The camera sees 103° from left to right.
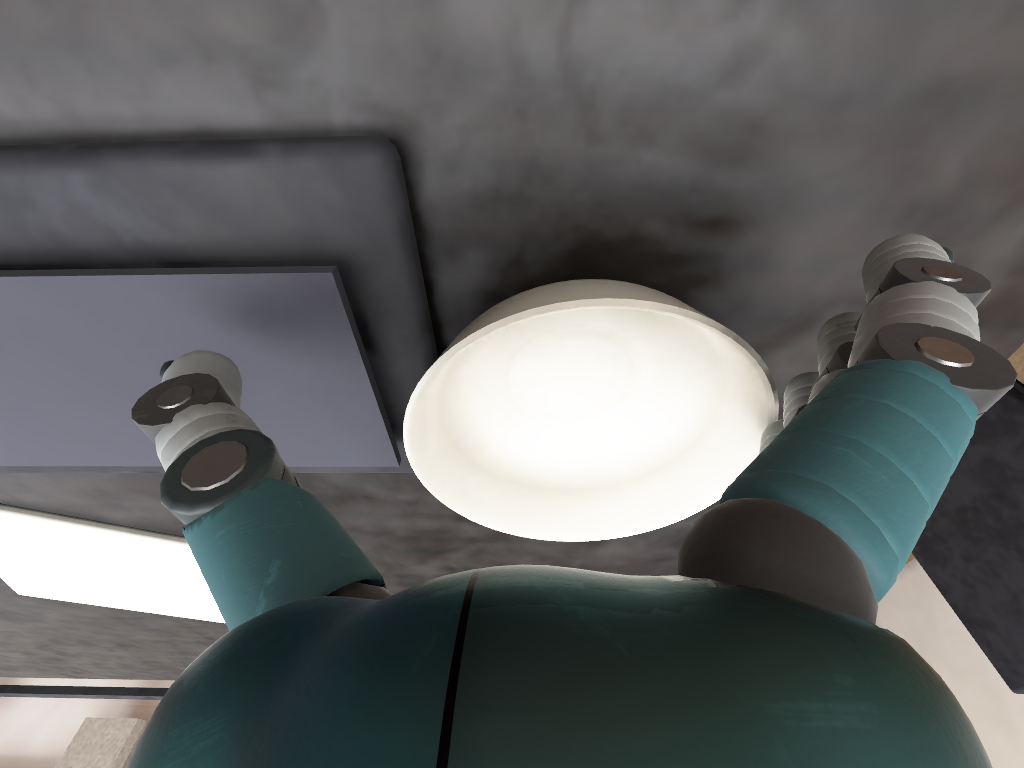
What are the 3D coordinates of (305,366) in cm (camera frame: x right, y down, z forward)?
(-8.5, -0.7, 16.8)

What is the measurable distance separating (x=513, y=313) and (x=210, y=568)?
9.5 cm

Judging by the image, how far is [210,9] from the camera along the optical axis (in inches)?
4.76

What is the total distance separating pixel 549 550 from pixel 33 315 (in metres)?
0.333

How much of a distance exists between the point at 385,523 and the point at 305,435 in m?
0.151

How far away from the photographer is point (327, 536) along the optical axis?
0.081 meters

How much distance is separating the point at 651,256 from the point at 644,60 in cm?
6.6

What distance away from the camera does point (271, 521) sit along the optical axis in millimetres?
80

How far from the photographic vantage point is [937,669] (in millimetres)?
1805

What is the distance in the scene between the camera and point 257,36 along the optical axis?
0.410ft

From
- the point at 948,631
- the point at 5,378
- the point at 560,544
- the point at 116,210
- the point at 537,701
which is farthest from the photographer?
the point at 948,631

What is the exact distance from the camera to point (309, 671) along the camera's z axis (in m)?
0.036

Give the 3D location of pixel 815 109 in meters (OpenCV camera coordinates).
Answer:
(0.100, -0.091, 0.135)

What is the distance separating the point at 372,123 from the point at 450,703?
6.44 inches

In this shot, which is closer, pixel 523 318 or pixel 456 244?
pixel 523 318

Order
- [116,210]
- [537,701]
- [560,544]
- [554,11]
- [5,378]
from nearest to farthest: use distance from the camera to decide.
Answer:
[537,701]
[554,11]
[116,210]
[5,378]
[560,544]

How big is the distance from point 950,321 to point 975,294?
1.7cm

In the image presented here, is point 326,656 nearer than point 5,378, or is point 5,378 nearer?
point 326,656

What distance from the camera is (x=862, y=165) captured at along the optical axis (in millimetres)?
145

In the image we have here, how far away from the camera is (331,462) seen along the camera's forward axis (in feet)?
0.695

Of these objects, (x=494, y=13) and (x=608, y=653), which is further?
(x=494, y=13)

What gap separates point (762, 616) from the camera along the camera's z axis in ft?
0.114

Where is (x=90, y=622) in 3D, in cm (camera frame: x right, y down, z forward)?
(-51.5, 29.2, 49.8)
